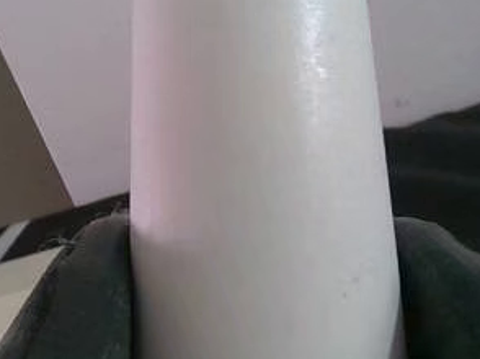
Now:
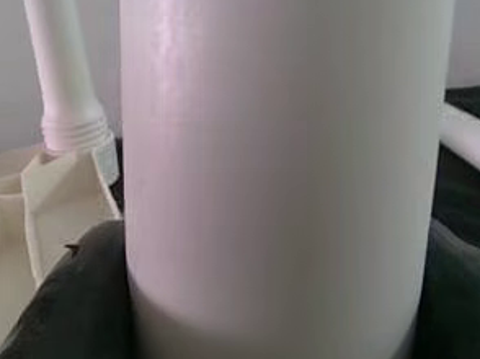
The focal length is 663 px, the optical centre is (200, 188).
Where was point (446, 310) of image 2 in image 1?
on the gripper
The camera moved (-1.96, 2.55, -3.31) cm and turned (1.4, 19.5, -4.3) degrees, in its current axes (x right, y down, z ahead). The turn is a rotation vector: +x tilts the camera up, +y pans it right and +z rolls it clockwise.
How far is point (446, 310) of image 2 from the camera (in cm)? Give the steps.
In image 1: it moves with the camera, so can't triangulate
Estimated depth ≈ 6.8 cm
